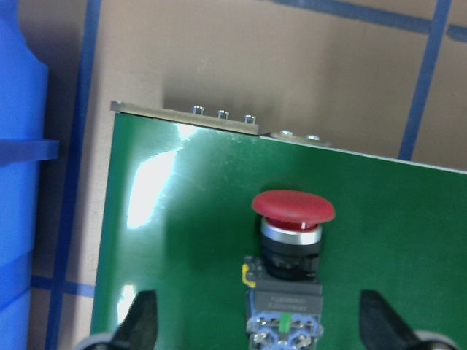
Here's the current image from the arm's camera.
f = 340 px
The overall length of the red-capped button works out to 43 mm.
